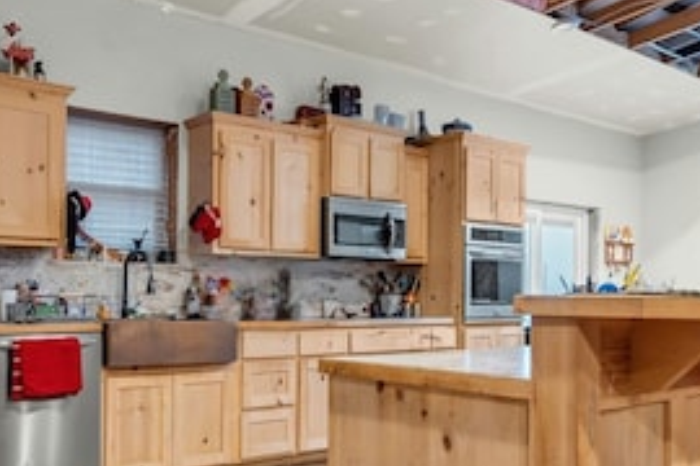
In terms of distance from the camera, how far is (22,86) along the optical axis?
3949 mm

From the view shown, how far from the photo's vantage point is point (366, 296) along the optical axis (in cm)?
600

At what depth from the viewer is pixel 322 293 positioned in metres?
5.71

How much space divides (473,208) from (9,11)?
142 inches

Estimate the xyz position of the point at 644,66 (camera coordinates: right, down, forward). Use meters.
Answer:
(2.50, -1.41, 6.78)

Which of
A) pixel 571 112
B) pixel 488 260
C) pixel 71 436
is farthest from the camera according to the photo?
pixel 571 112

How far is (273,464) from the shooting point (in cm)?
472

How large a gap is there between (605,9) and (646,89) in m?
1.79

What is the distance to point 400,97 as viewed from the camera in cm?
652

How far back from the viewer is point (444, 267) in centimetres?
604

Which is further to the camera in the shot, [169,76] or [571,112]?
[571,112]

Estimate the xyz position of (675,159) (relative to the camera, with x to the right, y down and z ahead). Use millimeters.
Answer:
(3586, -782, 8711)

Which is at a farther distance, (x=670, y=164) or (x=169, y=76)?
(x=670, y=164)

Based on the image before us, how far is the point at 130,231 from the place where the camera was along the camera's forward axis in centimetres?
478

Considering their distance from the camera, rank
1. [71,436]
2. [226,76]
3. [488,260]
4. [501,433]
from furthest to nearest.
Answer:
1. [488,260]
2. [226,76]
3. [71,436]
4. [501,433]

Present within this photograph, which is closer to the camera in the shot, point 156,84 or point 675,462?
point 675,462

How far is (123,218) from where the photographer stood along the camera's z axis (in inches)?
188

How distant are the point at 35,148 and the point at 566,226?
595cm

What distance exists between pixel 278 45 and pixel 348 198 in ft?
4.26

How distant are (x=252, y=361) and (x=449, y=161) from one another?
2.45 m

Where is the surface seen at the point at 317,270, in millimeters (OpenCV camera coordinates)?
(-270, 307, 5694)

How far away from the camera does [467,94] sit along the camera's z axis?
7.14 meters

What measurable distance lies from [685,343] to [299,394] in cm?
353
